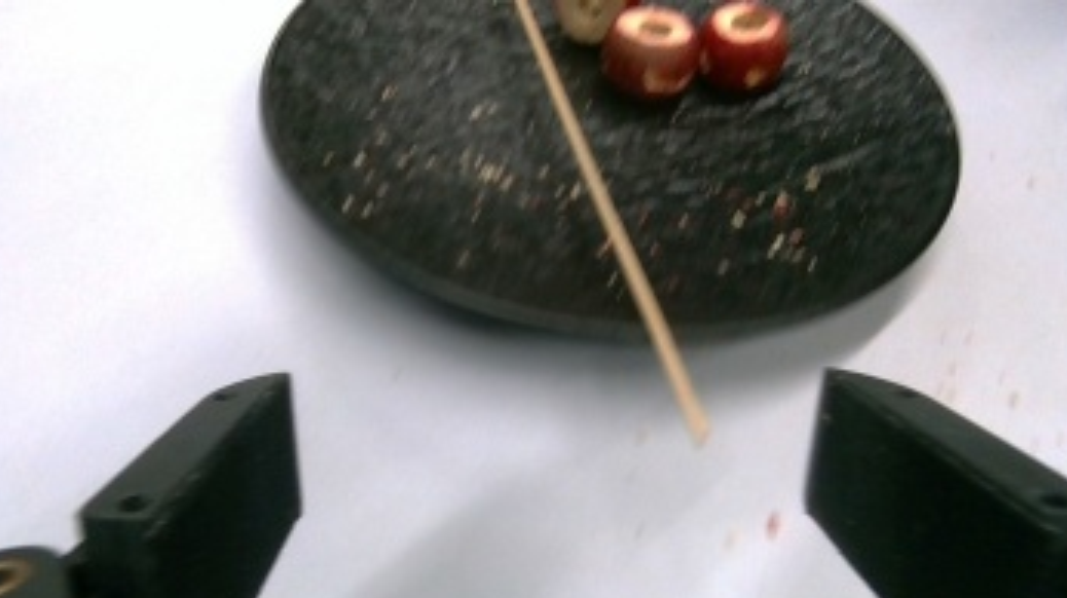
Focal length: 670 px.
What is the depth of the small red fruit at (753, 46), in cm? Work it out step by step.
True size ≈ 2.7 cm
Endpoints: (701, 46), (787, 46)
Apparent size = 787 - 701 = 86 px
Distance from the camera = focal length * true size / apparent size = 670 * 2.7 / 86 = 21.0 cm
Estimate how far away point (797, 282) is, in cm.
16.6
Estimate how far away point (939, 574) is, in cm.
7.6
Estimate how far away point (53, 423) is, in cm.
15.9
